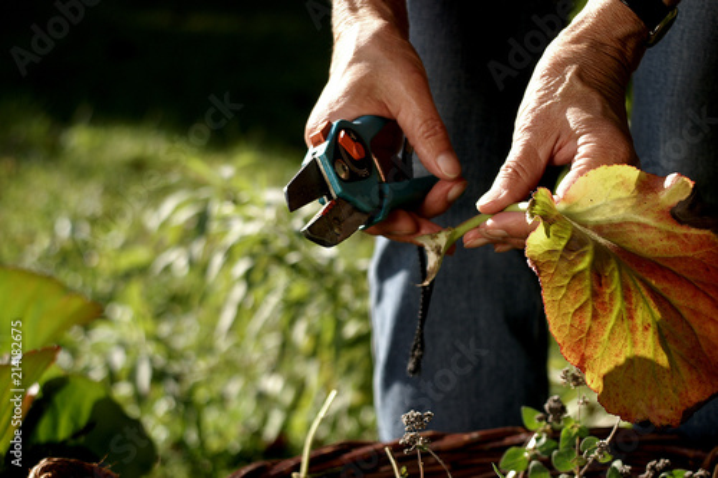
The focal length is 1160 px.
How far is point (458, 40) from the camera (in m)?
1.034
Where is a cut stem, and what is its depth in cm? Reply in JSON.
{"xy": [451, 237], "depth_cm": 83.5}
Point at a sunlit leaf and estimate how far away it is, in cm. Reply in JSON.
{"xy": [88, 427], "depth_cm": 91.0}
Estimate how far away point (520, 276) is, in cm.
108.4
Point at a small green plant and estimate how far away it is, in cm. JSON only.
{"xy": [570, 445], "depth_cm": 84.6}
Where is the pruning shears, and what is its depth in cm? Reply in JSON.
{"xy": [355, 178], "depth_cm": 86.3}
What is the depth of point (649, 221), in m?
0.745
